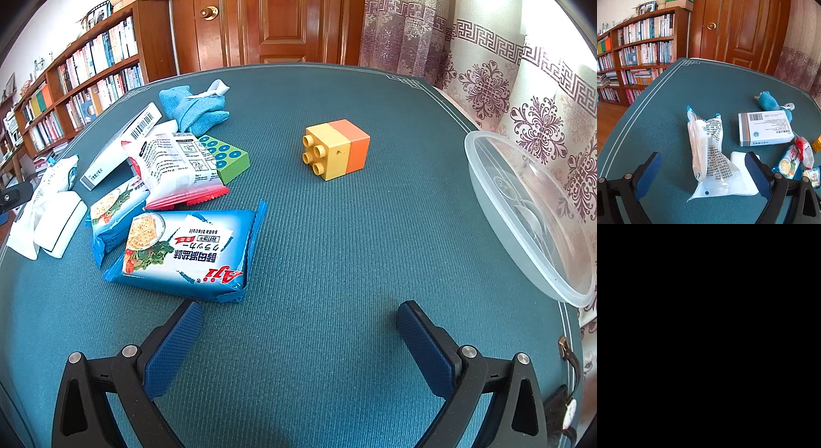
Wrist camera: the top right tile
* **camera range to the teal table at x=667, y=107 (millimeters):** 234
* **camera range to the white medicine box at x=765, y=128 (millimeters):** 173
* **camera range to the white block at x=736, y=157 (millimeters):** 139
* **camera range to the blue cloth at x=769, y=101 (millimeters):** 240
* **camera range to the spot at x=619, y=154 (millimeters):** 136
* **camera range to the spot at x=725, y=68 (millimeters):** 432
